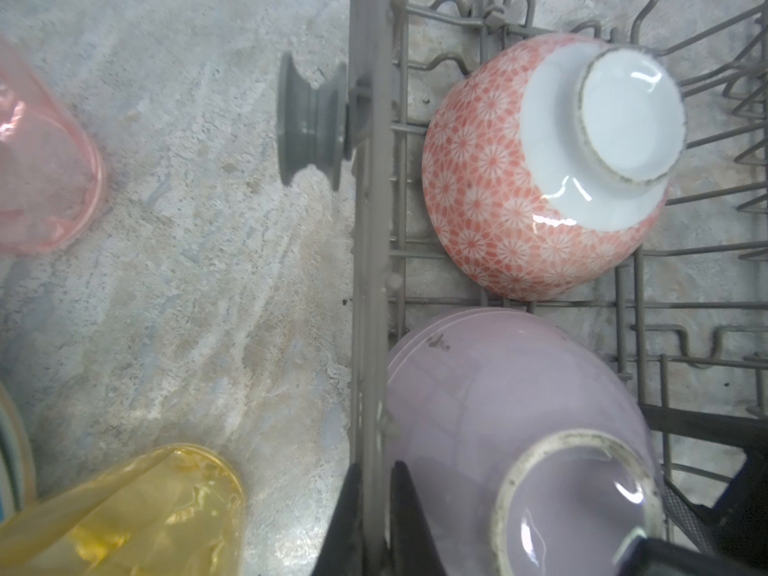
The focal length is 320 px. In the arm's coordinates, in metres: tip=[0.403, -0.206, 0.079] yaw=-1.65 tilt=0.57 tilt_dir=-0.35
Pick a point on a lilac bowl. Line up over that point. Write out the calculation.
Lilac bowl: at (498, 394)
Where the gripper would land: (351, 418)
Offset right in the image: about 0.036 m
Offset up in the image: about 0.023 m
Image right, in the arm's axes = (cos(yaw), sin(yaw)) = (cos(-1.65), sin(-1.65)) = (-0.079, -0.997)
Image up, in the arm's axes = (-sin(yaw), cos(yaw)) = (0.997, -0.079)
Move = offset right * image right + offset up * image up = 0.036 * (-0.079, -0.997) + 0.023 * (0.997, -0.079) = (0.020, -0.038) m
New position = tip + move = (0.403, -0.206) + (0.020, -0.038) = (0.423, -0.244) m
Length of the move = sqrt(0.020^2 + (-0.038)^2) = 0.043 m
Lined up before moving (within 0.02 m)? 0.043 >= 0.02, so no
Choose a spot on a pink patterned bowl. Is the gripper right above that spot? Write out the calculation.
Pink patterned bowl: at (486, 214)
Where the gripper would land: (351, 418)
Offset right in the image: about 0.050 m
Offset up in the image: about 0.083 m
Image right, in the arm's axes = (cos(yaw), sin(yaw)) = (cos(-1.65), sin(-1.65)) = (-0.079, -0.997)
Image up, in the arm's axes = (-sin(yaw), cos(yaw)) = (0.997, -0.079)
Move = offset right * image right + offset up * image up = 0.050 * (-0.079, -0.997) + 0.083 * (0.997, -0.079) = (0.079, -0.056) m
New position = tip + move = (0.403, -0.206) + (0.079, -0.056) = (0.482, -0.262) m
Length of the move = sqrt(0.079^2 + (-0.056)^2) = 0.097 m
Lined up (within 0.02 m)? 0.097 >= 0.02, so no
